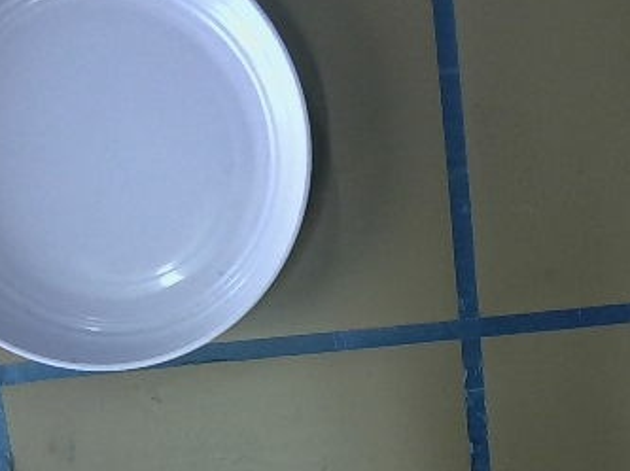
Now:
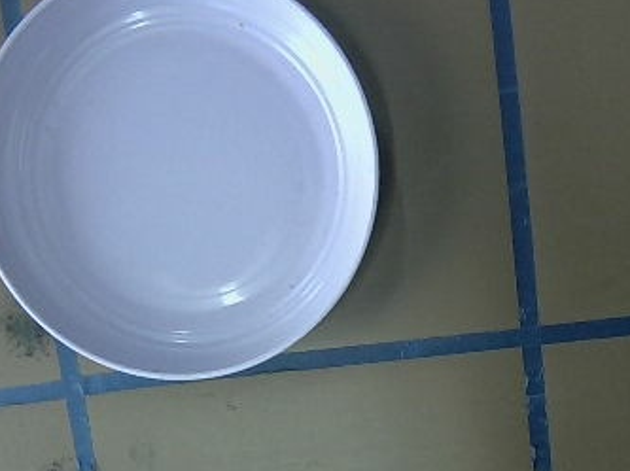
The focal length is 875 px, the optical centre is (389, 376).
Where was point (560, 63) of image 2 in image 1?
[503, 44]
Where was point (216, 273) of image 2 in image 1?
[141, 257]
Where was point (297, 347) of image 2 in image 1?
[226, 337]
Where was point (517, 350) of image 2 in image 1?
[456, 343]
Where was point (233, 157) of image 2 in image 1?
[159, 136]
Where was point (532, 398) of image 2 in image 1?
[471, 392]
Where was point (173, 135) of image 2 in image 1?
[94, 110]
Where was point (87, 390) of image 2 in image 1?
[3, 380]
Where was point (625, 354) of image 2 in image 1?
[566, 348]
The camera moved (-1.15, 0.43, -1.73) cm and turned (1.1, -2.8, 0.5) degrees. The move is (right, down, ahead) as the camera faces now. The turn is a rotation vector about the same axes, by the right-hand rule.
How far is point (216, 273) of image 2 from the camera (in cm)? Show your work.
In image 1: (141, 257)
Lens distortion: small
Without the rotation = (141, 257) rotated by (-1.1, 2.8, -0.5) degrees = (186, 277)
Parallax in x = 186 - 216 = -30 px
Pixels from centre = 186 - 389 = -203 px
Depth = (focal length * move right - pixels from centre * move ahead) / parallax = (875 * (-1.15) - (-203) * (-1.73)) / (-30) = (-1006.25 - 351.19) / (-30) = -1357.44 / (-30) = 45.2 cm
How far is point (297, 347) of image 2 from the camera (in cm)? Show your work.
In image 1: (226, 337)
Lens distortion: small
Without the rotation = (226, 337) rotated by (-1.1, 2.8, -0.5) degrees = (270, 355)
Parallax in x = 270 - 297 = -27 px
Pixels from centre = 270 - 389 = -119 px
Depth = (focal length * move right - pixels from centre * move ahead) / parallax = (875 * (-1.15) - (-119) * (-1.73)) / (-27) = (-1006.25 - 205.87) / (-27) = -1212.12 / (-27) = 44.9 cm
